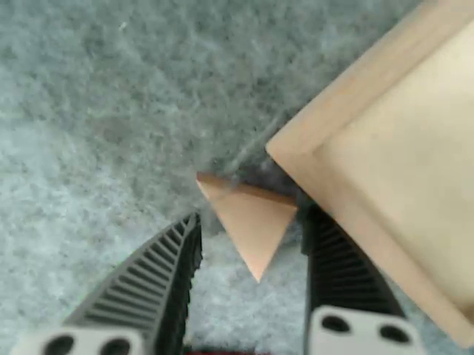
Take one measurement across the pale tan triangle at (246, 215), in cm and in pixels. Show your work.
Real size ~ 2.3 cm
Opposite edges: (225, 228), (280, 195)
Size in pixels = sqrt((280 - 225)**2 + (228 - 195)**2) = 64 px
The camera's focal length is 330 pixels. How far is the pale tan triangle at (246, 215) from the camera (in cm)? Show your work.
Depth = focal length * real size / size in pixels = 330 * 2.3 / 64 = 11.9 cm
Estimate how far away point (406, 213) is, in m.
0.121
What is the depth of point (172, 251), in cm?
10.5
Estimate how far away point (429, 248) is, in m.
0.128
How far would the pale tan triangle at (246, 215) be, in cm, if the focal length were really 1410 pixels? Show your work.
Depth = focal length * real size / size in pixels = 1410 * 2.3 / 64 = 50.7 cm
